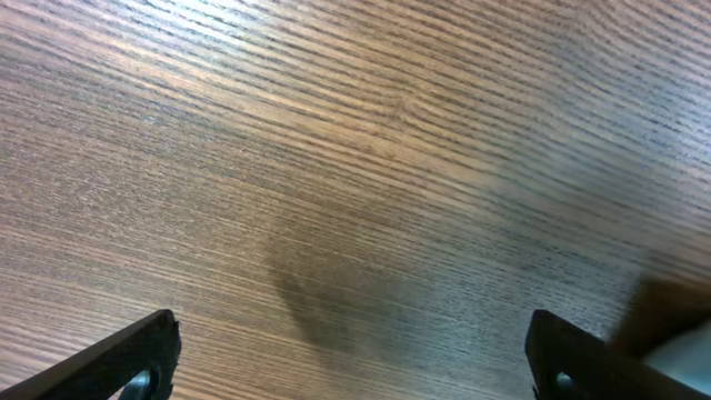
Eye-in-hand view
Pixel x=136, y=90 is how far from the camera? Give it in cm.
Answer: Maybe 11.0 centimeters.
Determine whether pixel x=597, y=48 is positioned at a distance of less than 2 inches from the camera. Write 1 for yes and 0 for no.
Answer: 0
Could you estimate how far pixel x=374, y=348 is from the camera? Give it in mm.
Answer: That's 154 millimeters.
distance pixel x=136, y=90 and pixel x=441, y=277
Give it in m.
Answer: Approximately 0.121 meters.
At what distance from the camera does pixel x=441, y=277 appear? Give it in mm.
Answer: Depth: 136 millimeters.
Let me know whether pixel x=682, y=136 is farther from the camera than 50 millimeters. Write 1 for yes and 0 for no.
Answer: 1
